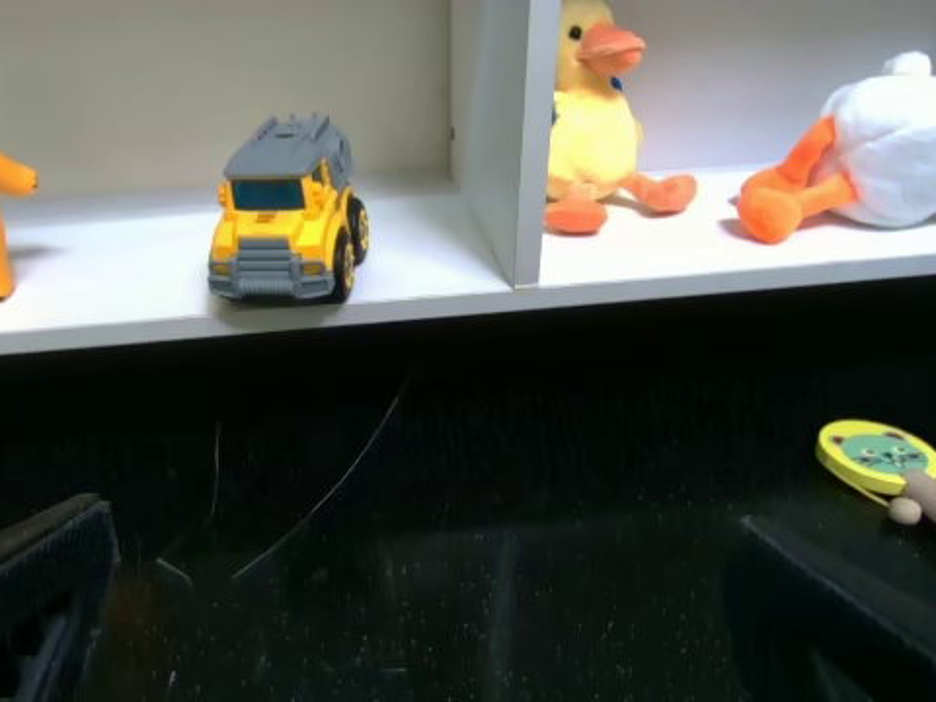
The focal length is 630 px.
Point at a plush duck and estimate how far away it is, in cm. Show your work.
Pixel: (907, 156)
Edges: (875, 79), (888, 227)
Apparent size = √((888 − 875)² + (227 − 79)²) = 149 px
Physical size ≈ 7.4 cm
Distance = focal length × physical size ÷ apparent size = 630 × 7.4 ÷ 149 = 31.3 cm
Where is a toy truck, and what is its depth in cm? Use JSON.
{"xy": [291, 240], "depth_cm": 26.6}
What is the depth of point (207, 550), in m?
0.295
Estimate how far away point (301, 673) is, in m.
0.241
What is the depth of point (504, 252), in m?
0.312
